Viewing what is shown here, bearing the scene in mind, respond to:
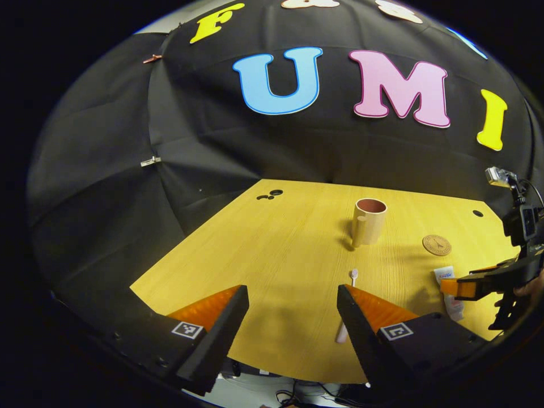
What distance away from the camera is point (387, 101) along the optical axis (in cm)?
39.6

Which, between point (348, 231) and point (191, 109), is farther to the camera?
point (191, 109)

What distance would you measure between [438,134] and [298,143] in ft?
1.737

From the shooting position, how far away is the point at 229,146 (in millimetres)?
724

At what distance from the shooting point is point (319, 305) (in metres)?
0.267

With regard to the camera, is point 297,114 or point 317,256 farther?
point 297,114

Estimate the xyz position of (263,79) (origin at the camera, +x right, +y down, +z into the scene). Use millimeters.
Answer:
(-46, -484, 487)

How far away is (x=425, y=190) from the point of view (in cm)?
54.1

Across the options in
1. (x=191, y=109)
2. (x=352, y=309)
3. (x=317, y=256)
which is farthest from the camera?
(x=191, y=109)

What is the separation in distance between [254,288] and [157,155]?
0.708m

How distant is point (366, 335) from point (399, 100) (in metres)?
0.642

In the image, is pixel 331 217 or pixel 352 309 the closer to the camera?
pixel 352 309

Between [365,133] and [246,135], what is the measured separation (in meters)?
0.447

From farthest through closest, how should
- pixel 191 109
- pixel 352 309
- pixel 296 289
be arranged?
pixel 191 109 → pixel 296 289 → pixel 352 309

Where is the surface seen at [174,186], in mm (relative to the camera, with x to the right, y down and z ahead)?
(-451, -91, 746)

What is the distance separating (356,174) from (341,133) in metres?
0.195

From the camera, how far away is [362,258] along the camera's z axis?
0.353m

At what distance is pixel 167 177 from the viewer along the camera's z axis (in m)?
0.713

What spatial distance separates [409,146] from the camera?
18.29 inches

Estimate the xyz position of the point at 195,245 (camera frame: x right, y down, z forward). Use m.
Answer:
(-0.216, 0.127, 0.466)

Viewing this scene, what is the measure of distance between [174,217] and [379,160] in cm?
93.6

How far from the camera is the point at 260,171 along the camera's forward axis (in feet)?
2.587

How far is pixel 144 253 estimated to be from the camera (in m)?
0.631
